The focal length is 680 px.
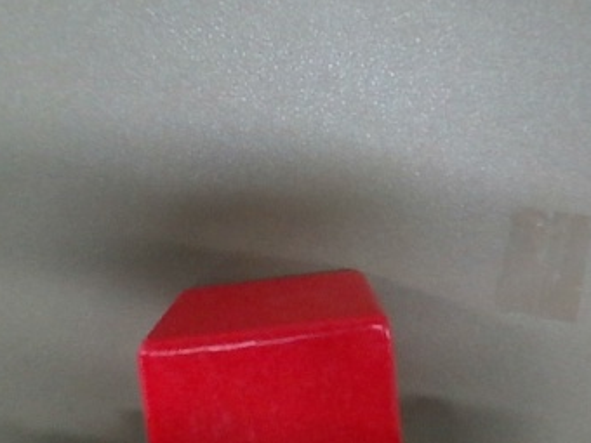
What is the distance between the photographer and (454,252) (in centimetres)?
17.8

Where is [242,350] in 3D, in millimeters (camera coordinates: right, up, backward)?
(-10, -24, -129)

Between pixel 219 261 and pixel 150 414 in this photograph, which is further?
pixel 219 261

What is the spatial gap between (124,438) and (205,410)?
0.065m

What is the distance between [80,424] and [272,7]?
121 mm

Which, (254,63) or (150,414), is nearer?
(150,414)

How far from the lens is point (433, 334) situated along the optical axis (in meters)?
0.181

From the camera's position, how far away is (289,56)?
17.1 cm

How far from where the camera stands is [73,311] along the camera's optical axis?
180 mm

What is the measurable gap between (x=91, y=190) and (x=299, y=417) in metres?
0.083

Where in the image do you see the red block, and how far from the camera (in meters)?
(273, 423), 0.131 meters

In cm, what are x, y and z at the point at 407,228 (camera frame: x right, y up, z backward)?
(3.0, -0.2, -17.7)

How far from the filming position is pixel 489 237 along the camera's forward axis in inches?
6.98

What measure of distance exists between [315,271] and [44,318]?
0.072 meters

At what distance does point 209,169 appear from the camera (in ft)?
0.574

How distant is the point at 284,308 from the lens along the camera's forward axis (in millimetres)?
145

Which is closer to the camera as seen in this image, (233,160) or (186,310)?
(186,310)

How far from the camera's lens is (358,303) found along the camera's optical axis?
142mm
